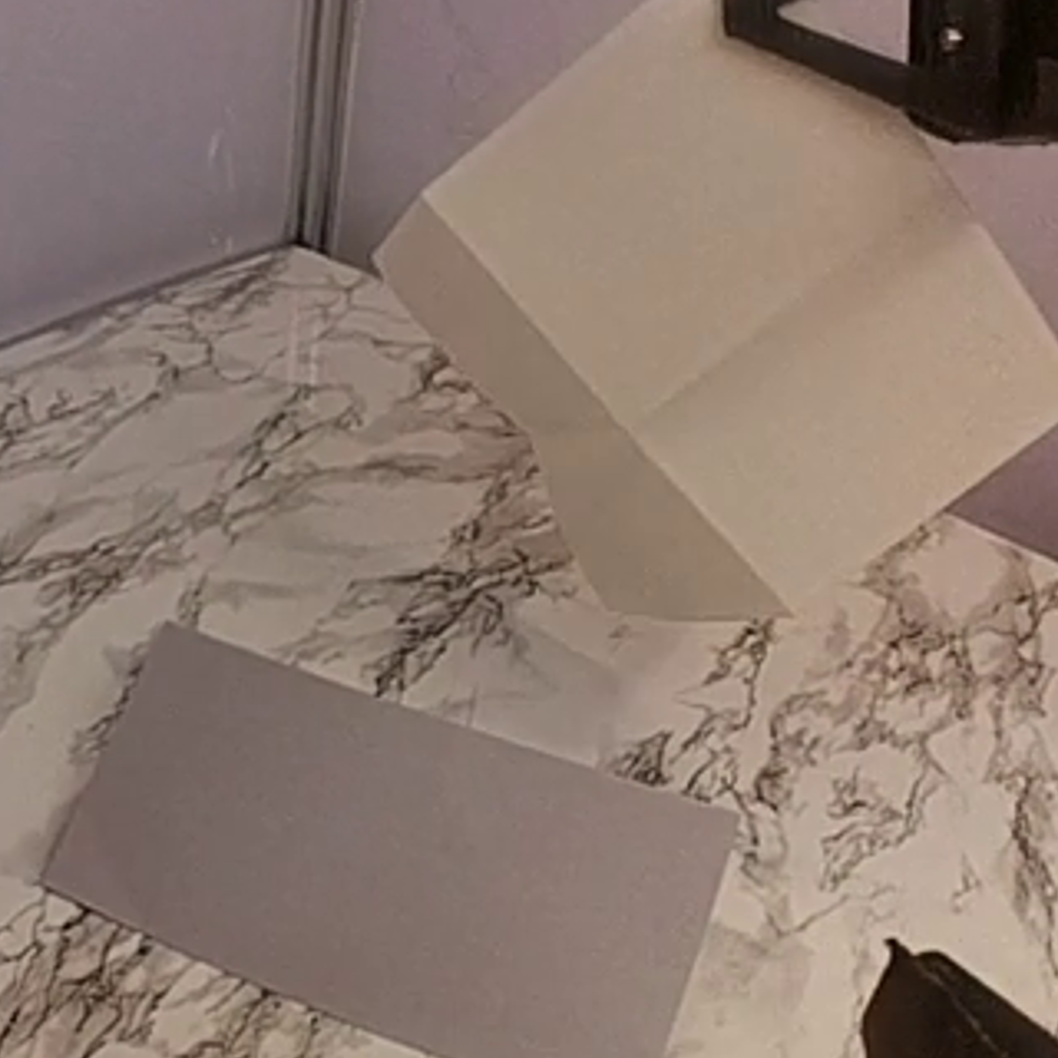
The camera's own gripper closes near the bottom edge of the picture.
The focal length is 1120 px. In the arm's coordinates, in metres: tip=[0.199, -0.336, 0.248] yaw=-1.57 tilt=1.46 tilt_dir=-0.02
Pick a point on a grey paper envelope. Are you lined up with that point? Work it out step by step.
Grey paper envelope: at (494, 904)
Spot straight below the gripper: below the image
Gap right in the image ≈ 0.054 m
Gap up in the image ≈ 0.170 m
Image right, in the arm's axes = (cos(yaw), sin(yaw)) = (cos(-1.57), sin(-1.57)) = (0.001, -1.000)
Image up, in the arm's axes = (-sin(yaw), cos(yaw)) = (1.000, 0.001)
Move = gap right · image right + gap up · image up = 0.054 · (0.001, -1.000) + 0.170 · (1.000, 0.001) = (0.170, -0.054) m
Goal = tip + move = (0.199, -0.336) + (0.170, -0.054) = (0.369, -0.390) m
Length of the move = √(0.170² + (-0.054)²) = 0.178 m
Lined up (within 0.02 m)? 0.178 ≥ 0.02, so no
